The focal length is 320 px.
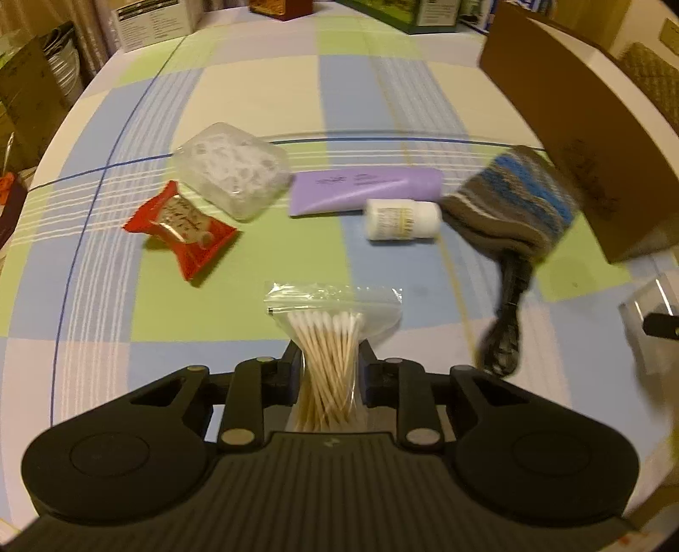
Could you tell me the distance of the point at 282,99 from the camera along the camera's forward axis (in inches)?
11.17

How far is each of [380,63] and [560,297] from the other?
33.2 centimetres

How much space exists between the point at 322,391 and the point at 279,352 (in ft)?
0.175

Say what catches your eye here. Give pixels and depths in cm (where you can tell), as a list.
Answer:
- red snack packet (180,227): 18.3 cm
- purple tube (365,188): 21.2 cm
- clear floss-pick box (231,173)
- white pill bottle (401,218): 19.5 cm
- striped knit pouch (515,204): 21.4 cm

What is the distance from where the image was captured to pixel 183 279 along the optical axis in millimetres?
194

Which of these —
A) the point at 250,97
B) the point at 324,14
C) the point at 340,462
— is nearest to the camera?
the point at 340,462

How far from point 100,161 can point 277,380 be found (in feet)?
0.979

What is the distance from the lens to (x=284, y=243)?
0.689 feet

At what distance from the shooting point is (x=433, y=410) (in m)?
0.070

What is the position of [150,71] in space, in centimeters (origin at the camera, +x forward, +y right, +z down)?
(32.0, -25.0, -27.4)

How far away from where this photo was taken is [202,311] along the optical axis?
0.604ft

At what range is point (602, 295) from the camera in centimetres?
20.2

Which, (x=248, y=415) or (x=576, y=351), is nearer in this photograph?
(x=248, y=415)

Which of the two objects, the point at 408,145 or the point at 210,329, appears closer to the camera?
the point at 210,329

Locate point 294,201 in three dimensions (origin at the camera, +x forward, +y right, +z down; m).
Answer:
(0.222, -0.027, -0.049)

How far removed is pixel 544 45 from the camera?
0.721 ft

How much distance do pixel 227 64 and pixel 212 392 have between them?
0.387 m

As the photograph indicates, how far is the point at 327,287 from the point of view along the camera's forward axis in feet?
0.561
